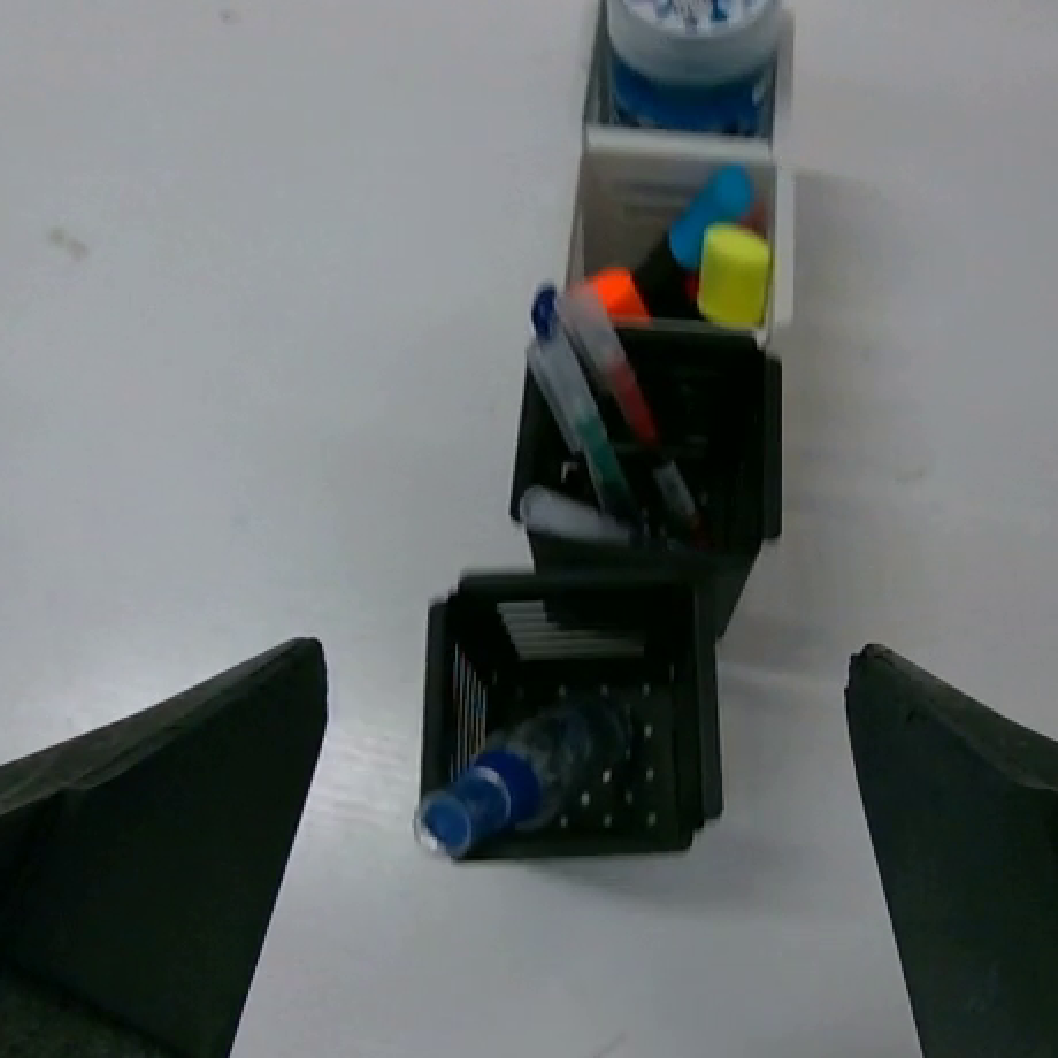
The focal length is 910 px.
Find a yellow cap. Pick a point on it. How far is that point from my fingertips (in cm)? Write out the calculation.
Where the fingertips would meet: pixel (582, 661), depth ≈ 14.9 cm
Yellow cap: pixel (739, 254), depth ≈ 32.1 cm
Ahead = object depth - fingertip depth = 32.1 - 14.9 = 17.2 cm
Right of the fingertips ≈ 4.9 cm
Down from the fingertips ≈ -12.3 cm
Total distance = sqrt(ahead^2 + right^2 + down^2) = sqrt(17.2^2 + 4.9^2 + (-12.3)^2) = 21.7 cm
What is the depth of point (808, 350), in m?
0.429
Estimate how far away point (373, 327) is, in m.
0.433
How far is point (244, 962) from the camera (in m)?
0.119
